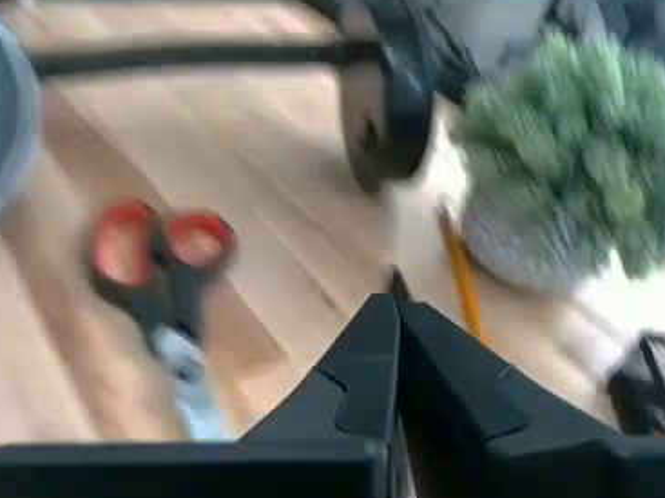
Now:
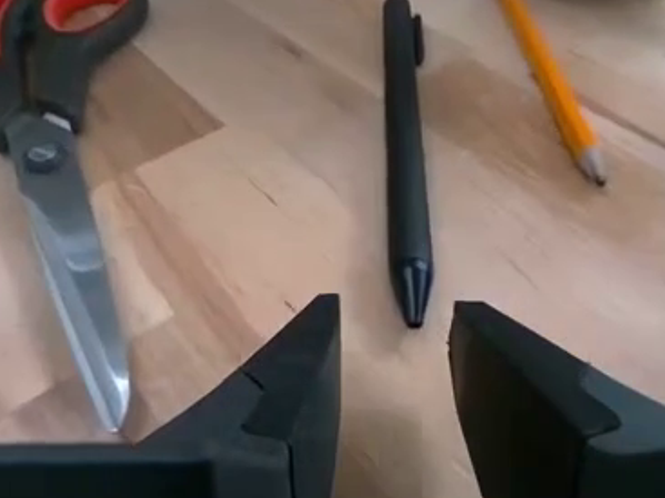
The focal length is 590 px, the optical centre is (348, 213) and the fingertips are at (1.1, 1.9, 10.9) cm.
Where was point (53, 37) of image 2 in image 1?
[181, 267]
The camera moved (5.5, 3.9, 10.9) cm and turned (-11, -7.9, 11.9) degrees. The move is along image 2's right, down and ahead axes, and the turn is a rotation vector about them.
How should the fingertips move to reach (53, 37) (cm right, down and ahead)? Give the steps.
Same point in image 1: (181, 267)
Lens distortion: small
Corrected for the turn = (181, 267) rotated by (11, 7.9, -11.9) degrees = (269, 178)
Disparity in x = 269 - 53 = 216 px
Pixels from centre = 269 - 348 = -79 px
Depth = (focal length * move right - pixels from centre * move ahead) / disparity = (590 * 5.5 - (-79) * 10.9) / 216 = (3245 - (-861.1)) / 216 = 4106.1 / 216 = 19.0 cm
Right of the camera = (x - centre x) * depth / focal length = (53 - 348) * 19.0 / 590 = -9.5 cm
Down from the camera = (y - centre y) * depth / focal length = (37 - 213) * 19.0 / 590 = -5.7 cm
From the fingertips = (right, down, depth) - fingertips = (-9.5, -5.7, 19.0) - (1.1, 1.9, 10.9) = (-10.6, -7.6, 8.1) cm
Between the fingers? no
